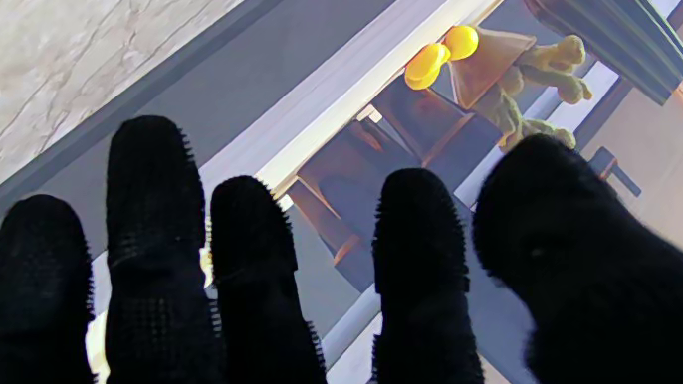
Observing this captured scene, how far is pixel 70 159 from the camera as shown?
1.232 feet

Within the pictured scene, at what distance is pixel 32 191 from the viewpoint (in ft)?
1.19

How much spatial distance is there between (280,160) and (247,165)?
0.03 m

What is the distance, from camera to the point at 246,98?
1.427 ft

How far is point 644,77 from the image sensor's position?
57.9 cm

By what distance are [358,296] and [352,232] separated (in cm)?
5.1

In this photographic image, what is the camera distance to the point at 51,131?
352mm

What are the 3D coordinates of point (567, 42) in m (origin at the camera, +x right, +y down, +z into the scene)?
(0.213, -0.142, 0.561)

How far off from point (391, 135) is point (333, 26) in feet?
0.36

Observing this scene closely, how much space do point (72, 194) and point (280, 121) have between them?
0.17m

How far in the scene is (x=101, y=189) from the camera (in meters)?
0.38

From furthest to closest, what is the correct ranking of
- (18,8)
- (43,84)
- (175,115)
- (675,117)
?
(675,117) → (175,115) → (43,84) → (18,8)

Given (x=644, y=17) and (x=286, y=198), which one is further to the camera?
(x=644, y=17)

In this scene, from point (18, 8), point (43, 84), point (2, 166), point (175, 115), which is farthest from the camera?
point (175, 115)

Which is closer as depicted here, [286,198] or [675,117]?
[286,198]

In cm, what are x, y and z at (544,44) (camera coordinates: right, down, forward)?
(18.8, -13.9, 55.1)

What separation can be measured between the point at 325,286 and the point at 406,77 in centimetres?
20.1

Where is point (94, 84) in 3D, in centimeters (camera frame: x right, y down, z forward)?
(-16.3, -7.1, 34.5)

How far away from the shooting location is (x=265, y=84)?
44.4cm

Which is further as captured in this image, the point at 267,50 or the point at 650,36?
the point at 650,36

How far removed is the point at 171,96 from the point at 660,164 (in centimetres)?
45.3

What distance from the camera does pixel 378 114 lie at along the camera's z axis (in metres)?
0.47

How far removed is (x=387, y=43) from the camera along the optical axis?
494 millimetres
